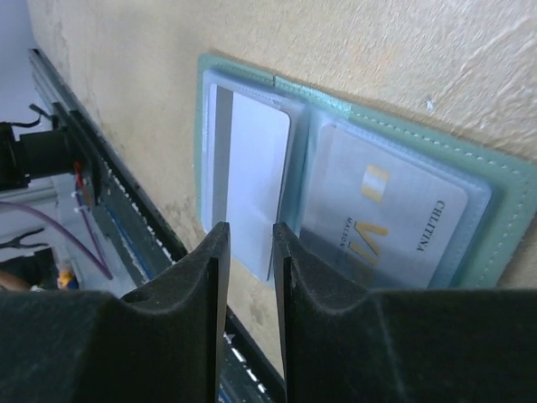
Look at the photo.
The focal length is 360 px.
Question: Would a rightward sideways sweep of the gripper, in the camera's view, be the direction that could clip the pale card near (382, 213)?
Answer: Yes

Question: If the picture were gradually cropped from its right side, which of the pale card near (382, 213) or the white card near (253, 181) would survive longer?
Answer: The white card

